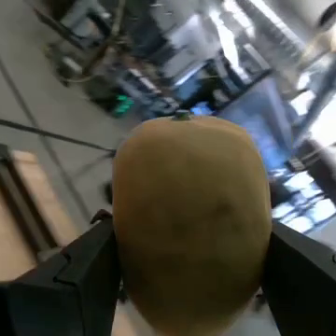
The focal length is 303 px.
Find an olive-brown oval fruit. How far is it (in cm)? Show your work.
Location: (191, 215)
Endpoints: (115, 233), (271, 223)
Size in pixels = √((271 - 115)² + (233 - 223)²) = 156 px
Actual size ≈ 4.5 cm
Distance from the camera = focal length · actual size / size in pixels = 303 · 4.5 / 156 = 8.7 cm
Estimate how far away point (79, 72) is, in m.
4.654
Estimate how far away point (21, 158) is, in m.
0.803
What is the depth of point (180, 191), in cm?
8.1
